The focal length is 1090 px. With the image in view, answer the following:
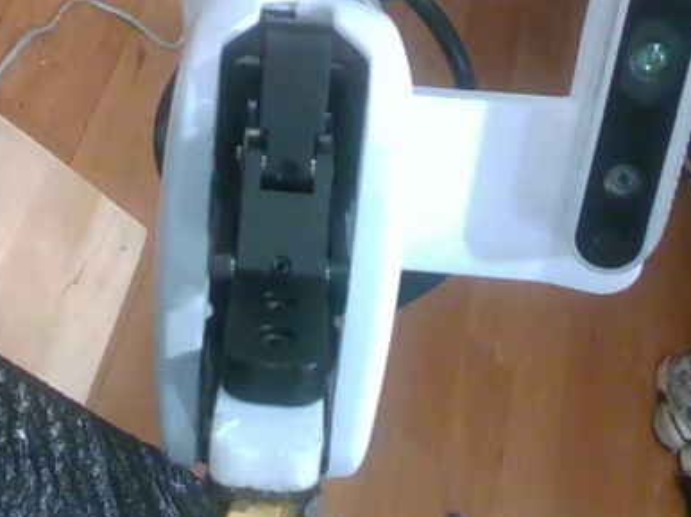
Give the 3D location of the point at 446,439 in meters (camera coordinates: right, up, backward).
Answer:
(0.204, -0.365, -2.202)

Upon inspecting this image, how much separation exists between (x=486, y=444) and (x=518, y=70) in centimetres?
96.1

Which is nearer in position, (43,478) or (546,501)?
(43,478)

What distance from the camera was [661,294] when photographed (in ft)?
10.209

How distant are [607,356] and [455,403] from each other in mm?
692

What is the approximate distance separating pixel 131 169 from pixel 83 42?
21.0cm

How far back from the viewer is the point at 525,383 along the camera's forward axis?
2475mm

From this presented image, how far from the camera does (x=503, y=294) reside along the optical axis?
8.167 ft

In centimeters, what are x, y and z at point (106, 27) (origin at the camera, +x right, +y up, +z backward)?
(-38.6, 37.2, -176.2)

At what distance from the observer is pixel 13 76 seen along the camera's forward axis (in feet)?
5.238

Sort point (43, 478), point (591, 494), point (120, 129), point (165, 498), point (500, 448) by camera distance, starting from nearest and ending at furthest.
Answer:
point (43, 478) → point (165, 498) → point (120, 129) → point (500, 448) → point (591, 494)

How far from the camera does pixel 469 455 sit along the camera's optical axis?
2.249 m

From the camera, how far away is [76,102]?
65.99 inches

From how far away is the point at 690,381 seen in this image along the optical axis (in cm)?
302.6

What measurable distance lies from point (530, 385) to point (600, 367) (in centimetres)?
33.9

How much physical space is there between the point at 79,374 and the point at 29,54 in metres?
1.077

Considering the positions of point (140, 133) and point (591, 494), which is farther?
point (591, 494)

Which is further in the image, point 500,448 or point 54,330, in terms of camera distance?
point 500,448

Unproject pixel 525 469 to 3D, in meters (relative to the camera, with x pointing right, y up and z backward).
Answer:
(0.392, -0.462, -2.398)

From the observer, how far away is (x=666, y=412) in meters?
2.958

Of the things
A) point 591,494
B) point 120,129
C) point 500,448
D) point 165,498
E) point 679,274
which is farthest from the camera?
point 679,274

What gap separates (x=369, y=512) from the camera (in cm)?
197.1

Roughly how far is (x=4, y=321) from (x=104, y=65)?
1168 mm
